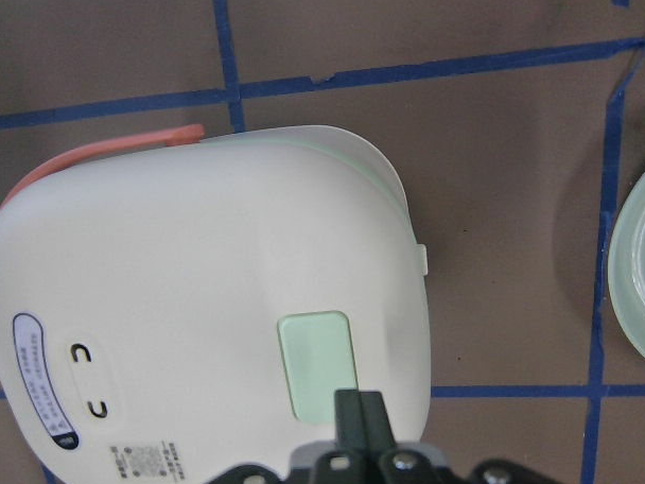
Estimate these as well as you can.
The surface at (458, 301) sits 0.36 m from the camera.
The surface at (276, 87) sits 0.33 m from the camera.
The surface at (608, 16) sits 0.29 m from the camera.
The surface at (574, 142) sits 0.31 m from the camera.
The surface at (153, 320) sits 0.18 m from the camera.
The surface at (58, 304) sits 0.18 m from the camera.
In camera coordinates, the surface at (92, 286) has a depth of 0.18 m.
